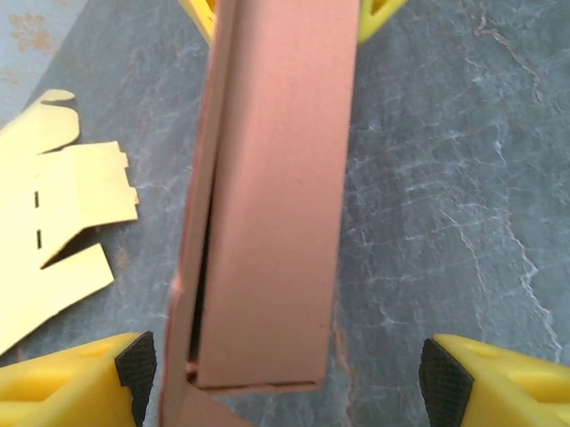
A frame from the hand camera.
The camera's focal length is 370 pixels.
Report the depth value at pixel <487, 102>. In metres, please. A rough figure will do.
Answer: 0.19 m
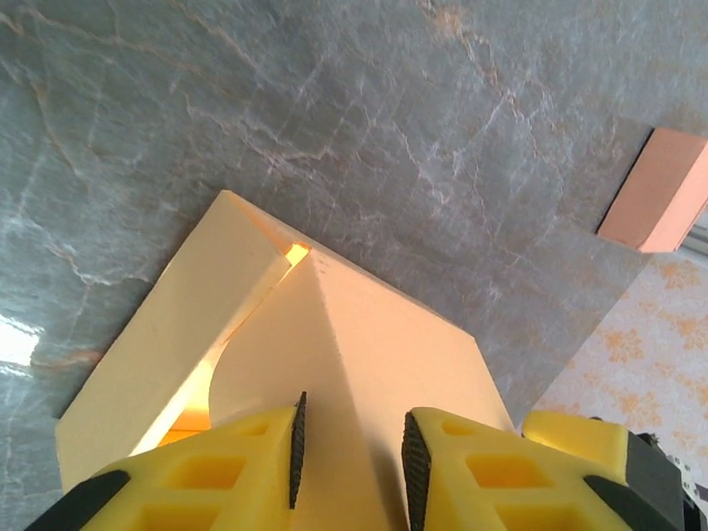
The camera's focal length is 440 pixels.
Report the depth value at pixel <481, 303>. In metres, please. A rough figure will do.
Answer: 0.32 m
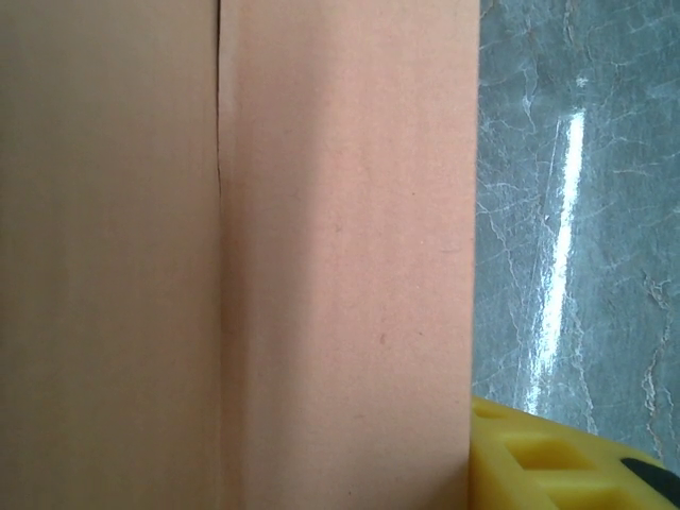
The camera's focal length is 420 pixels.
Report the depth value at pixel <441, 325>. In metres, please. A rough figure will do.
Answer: 0.06 m
